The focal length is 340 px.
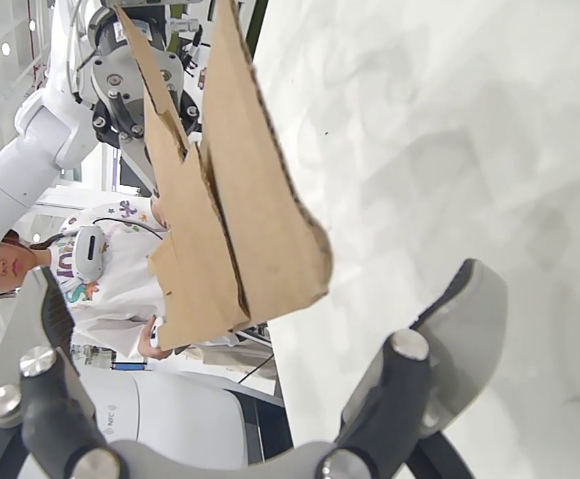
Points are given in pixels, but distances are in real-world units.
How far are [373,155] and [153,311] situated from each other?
783 millimetres

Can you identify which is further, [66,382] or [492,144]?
[492,144]

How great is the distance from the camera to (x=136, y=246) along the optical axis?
899mm

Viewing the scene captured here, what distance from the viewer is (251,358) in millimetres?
1031

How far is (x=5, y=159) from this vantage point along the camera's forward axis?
0.456 metres

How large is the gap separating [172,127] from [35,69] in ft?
25.378

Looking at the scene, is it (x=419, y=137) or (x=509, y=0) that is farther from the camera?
(x=419, y=137)

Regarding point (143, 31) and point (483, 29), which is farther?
point (143, 31)

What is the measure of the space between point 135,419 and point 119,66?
0.440m

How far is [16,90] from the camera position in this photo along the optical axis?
511.3 centimetres

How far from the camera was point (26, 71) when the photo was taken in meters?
5.229

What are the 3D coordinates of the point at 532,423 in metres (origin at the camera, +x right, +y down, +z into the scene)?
(0.112, 0.085, 0.160)

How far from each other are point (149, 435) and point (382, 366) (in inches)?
18.90

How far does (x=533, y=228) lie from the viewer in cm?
16.9

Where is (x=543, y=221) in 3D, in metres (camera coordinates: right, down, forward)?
(0.117, -0.008, 0.165)

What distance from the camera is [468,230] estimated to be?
20.1cm

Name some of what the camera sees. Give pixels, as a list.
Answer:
- carton (235, 197)

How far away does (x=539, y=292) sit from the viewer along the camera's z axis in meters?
0.164
